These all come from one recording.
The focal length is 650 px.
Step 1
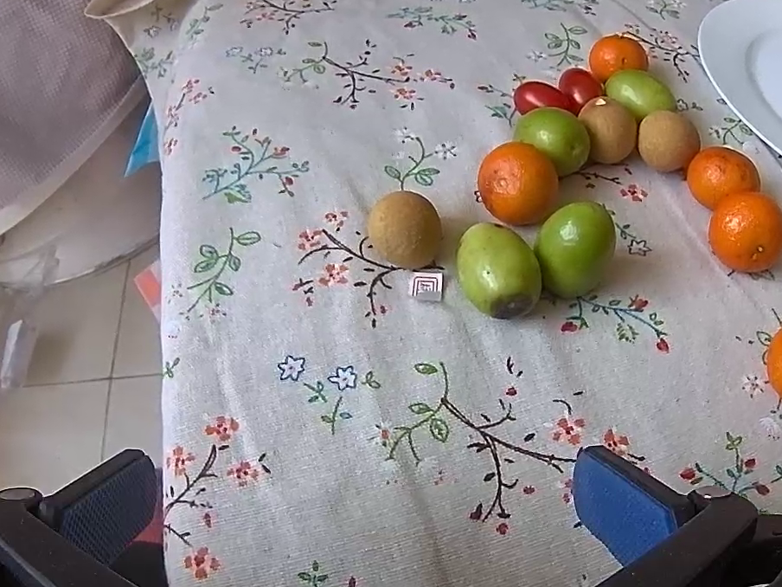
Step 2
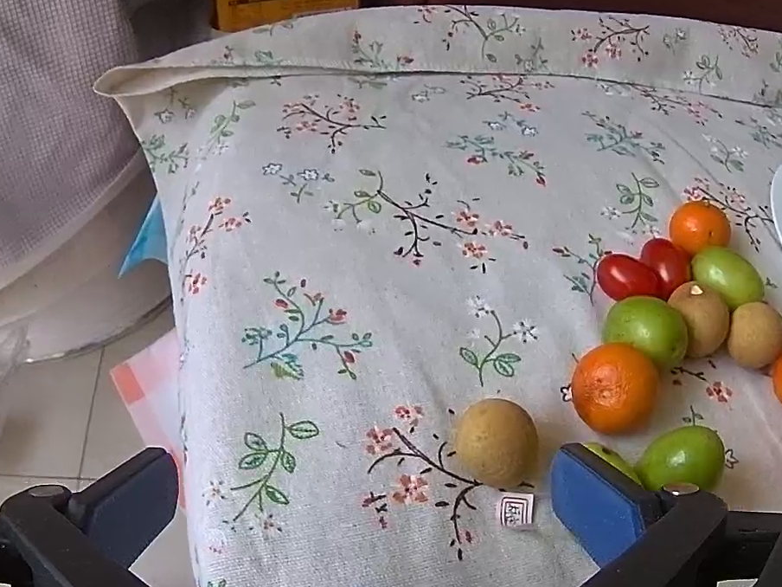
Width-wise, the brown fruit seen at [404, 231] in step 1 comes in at 27 mm.
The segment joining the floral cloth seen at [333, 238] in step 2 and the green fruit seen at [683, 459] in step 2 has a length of 166 mm.
